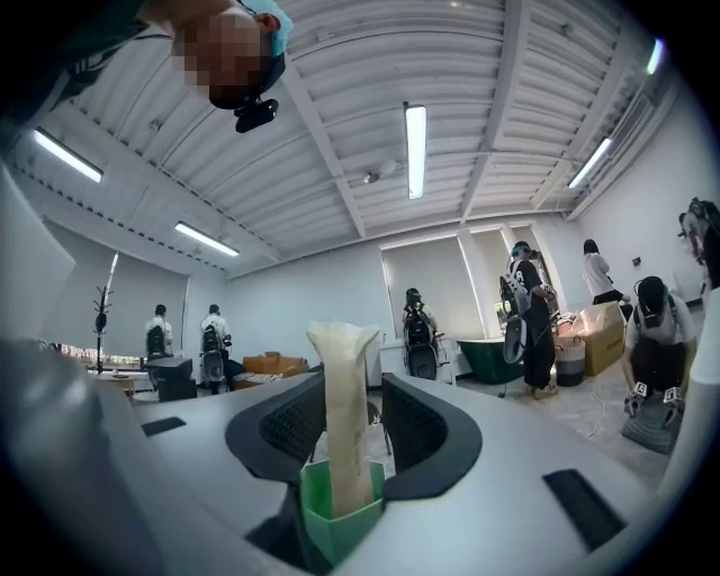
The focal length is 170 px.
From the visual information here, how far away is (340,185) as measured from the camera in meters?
1.86

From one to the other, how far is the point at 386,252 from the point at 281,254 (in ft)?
7.14

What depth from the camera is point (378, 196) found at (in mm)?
2325

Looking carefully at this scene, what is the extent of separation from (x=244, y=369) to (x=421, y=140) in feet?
14.51

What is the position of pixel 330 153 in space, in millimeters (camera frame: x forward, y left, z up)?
(1461, 271, 1402)

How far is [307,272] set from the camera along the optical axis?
3343 mm

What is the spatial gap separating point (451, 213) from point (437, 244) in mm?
646

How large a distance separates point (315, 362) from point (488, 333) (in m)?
3.00

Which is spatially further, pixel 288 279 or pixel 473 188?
pixel 288 279

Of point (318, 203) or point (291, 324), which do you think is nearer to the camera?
point (318, 203)

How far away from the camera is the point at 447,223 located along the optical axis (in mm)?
2956

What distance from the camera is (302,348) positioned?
2959 millimetres

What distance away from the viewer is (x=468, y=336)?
2474mm

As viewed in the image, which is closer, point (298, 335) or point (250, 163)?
point (250, 163)

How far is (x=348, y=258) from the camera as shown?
3.23 meters

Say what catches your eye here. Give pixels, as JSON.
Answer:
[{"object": "toothbrush", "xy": [341, 404]}]

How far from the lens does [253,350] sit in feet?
10.40

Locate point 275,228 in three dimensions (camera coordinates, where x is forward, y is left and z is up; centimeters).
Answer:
(270.2, 141.8, 106.5)
